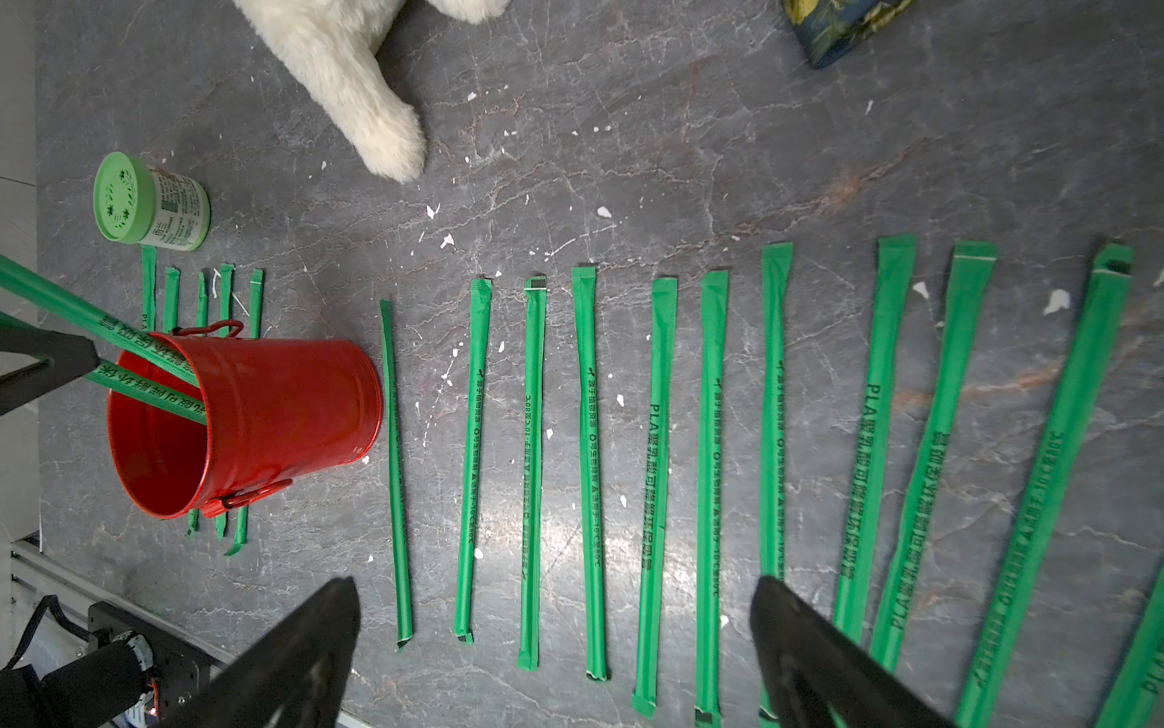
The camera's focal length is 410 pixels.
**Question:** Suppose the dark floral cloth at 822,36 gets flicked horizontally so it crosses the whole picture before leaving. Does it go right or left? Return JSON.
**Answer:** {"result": "left"}

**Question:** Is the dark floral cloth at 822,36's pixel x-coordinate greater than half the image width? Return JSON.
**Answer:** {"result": "yes"}

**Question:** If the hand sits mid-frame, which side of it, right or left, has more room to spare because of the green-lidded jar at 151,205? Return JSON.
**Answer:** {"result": "right"}

